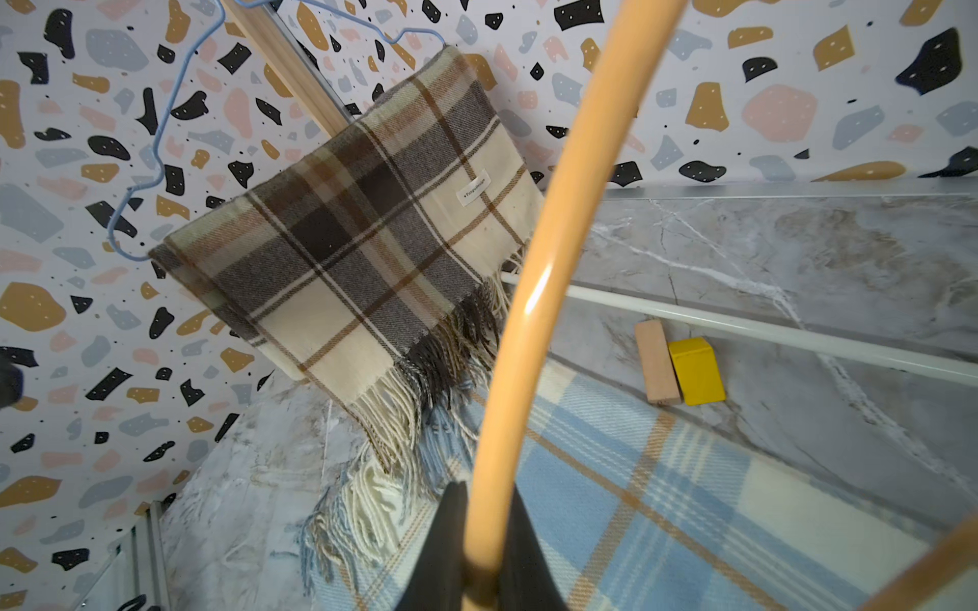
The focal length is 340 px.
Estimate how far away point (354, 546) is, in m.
0.337
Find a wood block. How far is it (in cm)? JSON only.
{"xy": [650, 336], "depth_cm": 31.6}
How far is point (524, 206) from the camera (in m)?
0.472
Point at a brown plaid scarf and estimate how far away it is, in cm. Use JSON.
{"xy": [344, 266], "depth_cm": 38.4}
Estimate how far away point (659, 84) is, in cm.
37.1
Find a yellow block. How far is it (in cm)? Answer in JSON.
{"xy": [694, 361], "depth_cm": 27.8}
